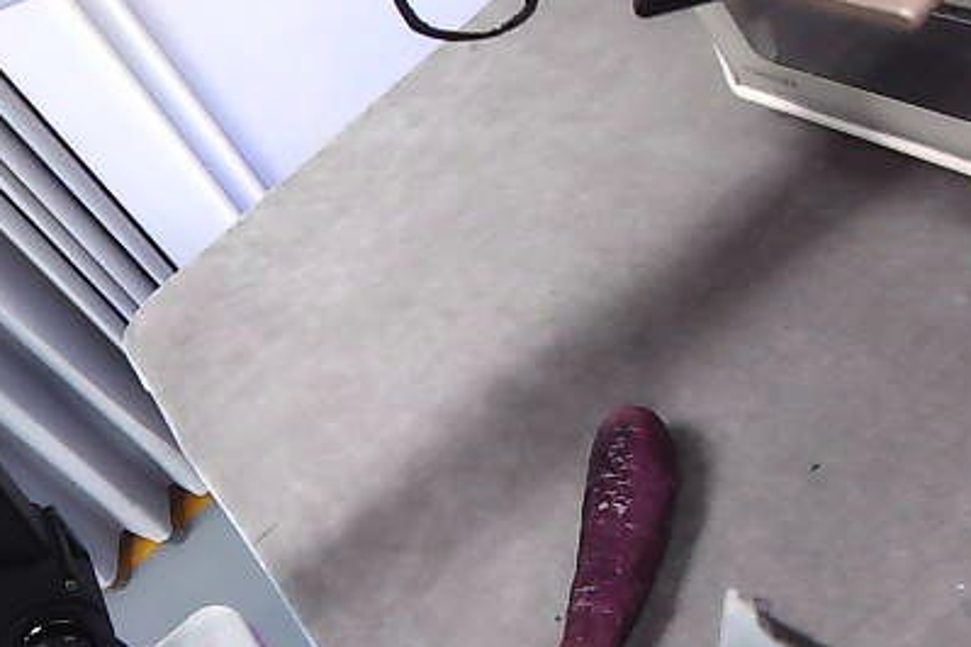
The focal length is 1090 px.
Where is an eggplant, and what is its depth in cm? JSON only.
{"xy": [629, 490], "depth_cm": 53.3}
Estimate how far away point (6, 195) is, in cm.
146.7
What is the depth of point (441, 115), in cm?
87.1
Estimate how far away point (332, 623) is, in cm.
62.0
